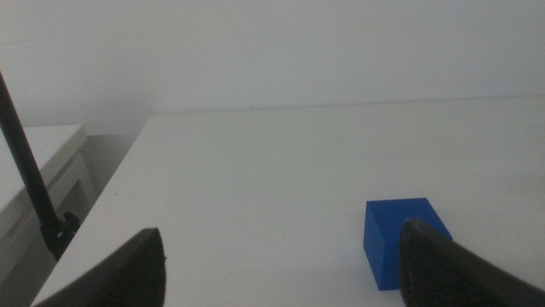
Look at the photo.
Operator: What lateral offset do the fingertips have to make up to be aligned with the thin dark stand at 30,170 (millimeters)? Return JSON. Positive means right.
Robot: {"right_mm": -278}
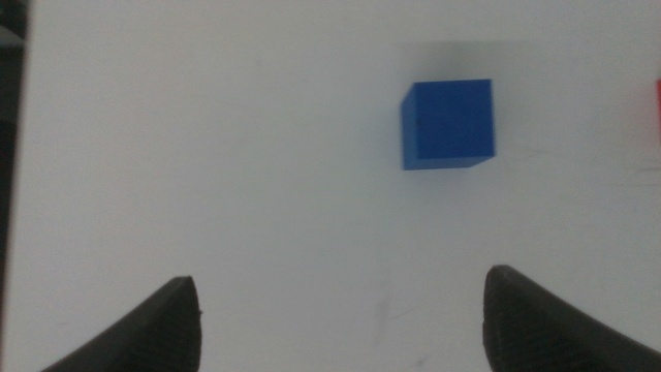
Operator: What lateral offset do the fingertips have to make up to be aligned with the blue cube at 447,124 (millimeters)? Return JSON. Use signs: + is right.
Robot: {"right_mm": 69}
